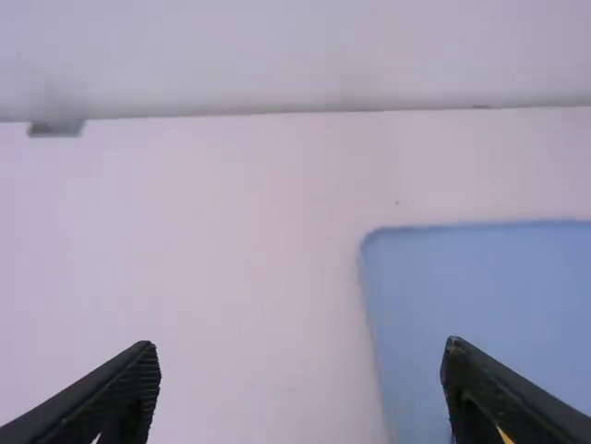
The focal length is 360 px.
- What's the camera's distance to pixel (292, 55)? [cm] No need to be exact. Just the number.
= 44
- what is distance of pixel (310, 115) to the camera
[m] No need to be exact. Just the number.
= 0.49
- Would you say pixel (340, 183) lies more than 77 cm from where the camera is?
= no
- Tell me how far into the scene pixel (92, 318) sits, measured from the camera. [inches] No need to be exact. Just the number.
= 12
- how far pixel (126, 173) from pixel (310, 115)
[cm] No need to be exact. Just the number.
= 24
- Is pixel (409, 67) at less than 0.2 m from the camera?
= no
